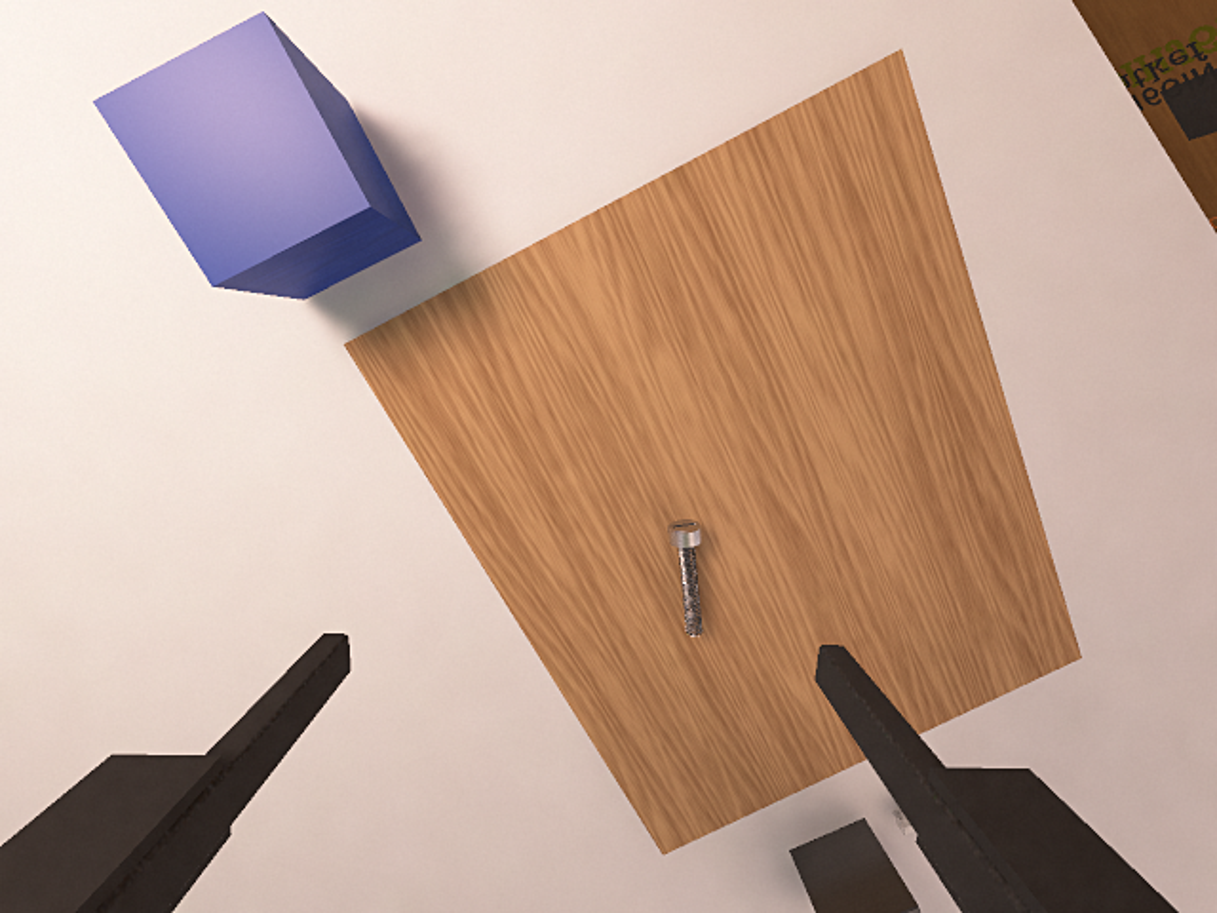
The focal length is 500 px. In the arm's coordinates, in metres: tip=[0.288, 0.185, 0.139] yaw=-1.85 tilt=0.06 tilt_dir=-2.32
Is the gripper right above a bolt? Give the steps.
Bolt: at (685, 539)
Where the gripper would land: (578, 502)
Gap right in the picture ≈ 0.047 m
Gap up in the picture ≈ -0.011 m
Picture right, in the arm's axes = (cos(yaw), sin(yaw)) = (cos(-1.85), sin(-1.85)) = (-0.276, -0.961)
Picture up, in the arm's axes = (-sin(yaw), cos(yaw)) = (0.961, -0.276)
Move = gap right × picture right + gap up × picture up = 0.047 × (-0.276, -0.961) + (-0.011) × (0.961, -0.276) = (-0.024, -0.042) m
New position = tip + move = (0.288, 0.185) + (-0.024, -0.042) = (0.264, 0.143) m
Length of the move = √((-0.024)² + (-0.042)²) = 0.048 m
Lined up (within 0.02 m)? 0.048 ≥ 0.02, so no
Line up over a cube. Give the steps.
Cube: at (259, 164)
Where the gripper would land: (578, 502)
Gap right in the picture ≈ -0.095 m
Gap up in the picture ≈ 0.117 m
Picture right, in the arm's axes = (cos(yaw), sin(yaw)) = (cos(-1.85), sin(-1.85)) = (-0.276, -0.961)
Picture up, in the arm's axes = (-sin(yaw), cos(yaw)) = (0.961, -0.276)
Move = gap right × picture right + gap up × picture up = -0.095 × (-0.276, -0.961) + 0.117 × (0.961, -0.276) = (0.139, 0.059) m
New position = tip + move = (0.288, 0.185) + (0.139, 0.059) = (0.427, 0.244) m
Length of the move = √(0.139² + 0.059²) = 0.151 m
Lined up before the move (within 0.02 m)? 0.151 ≥ 0.02, so no
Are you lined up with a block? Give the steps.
Block: at (852, 874)
Where the gripper would land: (578, 502)
Gap right in the picture ≈ 0.147 m
Gap up in the picture ≈ -0.193 m
Picture right, in the arm's axes = (cos(yaw), sin(yaw)) = (cos(-1.85), sin(-1.85)) = (-0.276, -0.961)
Picture up, in the arm's axes = (-sin(yaw), cos(yaw)) = (0.961, -0.276)
Move = gap right × picture right + gap up × picture up = 0.147 × (-0.276, -0.961) + (-0.193) × (0.961, -0.276) = (-0.226, -0.088) m
New position = tip + move = (0.288, 0.185) + (-0.226, -0.088) = (0.062, 0.097) m
Length of the move = √((-0.226)² + (-0.088)²) = 0.243 m
Lined up (within 0.02 m)? 0.243 ≥ 0.02, so no
